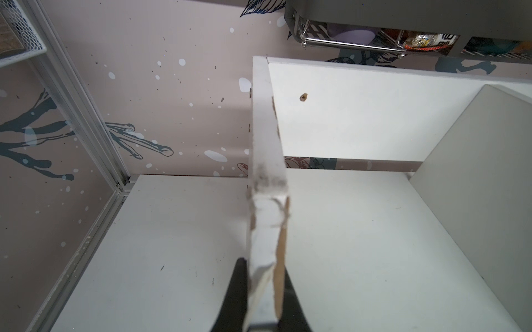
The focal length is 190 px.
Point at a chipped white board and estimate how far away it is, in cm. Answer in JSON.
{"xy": [372, 113], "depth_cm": 15.7}
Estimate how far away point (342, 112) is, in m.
0.156
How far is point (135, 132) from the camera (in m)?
0.462
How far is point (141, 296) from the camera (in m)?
0.326
